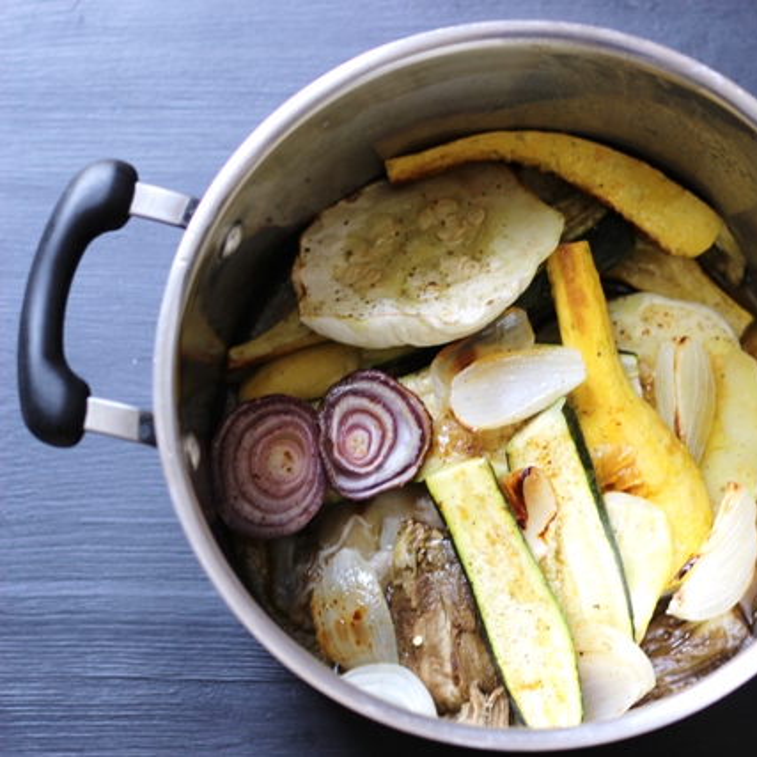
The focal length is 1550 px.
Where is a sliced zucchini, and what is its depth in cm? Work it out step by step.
Location: (511, 596)
Edge pixels: (454, 465), (564, 724)
Apparent size = √((564 − 454)² + (724 − 465)²) = 281 px
Actual size ≈ 10.1 cm
Depth = focal length × actual size ÷ apparent size = 1550 × 10.1 ÷ 281 = 55.7 cm
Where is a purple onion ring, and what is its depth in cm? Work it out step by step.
Location: (268, 467)
Edge pixels: (263, 538), (273, 396)
Apparent size = √((273 − 263)² + (538 − 396)²) = 142 px
Actual size ≈ 5.2 cm
Depth = focal length × actual size ÷ apparent size = 1550 × 5.2 ÷ 142 = 56.8 cm
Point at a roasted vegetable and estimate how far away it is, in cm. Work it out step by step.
Location: (626, 406)
Edge pixels: (555, 250), (694, 552)
Apparent size = √((694 − 555)² + (552 − 250)²) = 332 px
Actual size ≈ 12.5 cm
Depth = focal length × actual size ÷ apparent size = 1550 × 12.5 ÷ 332 = 58.4 cm
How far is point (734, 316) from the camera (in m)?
0.626
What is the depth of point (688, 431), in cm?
59.7
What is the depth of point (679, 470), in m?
0.584
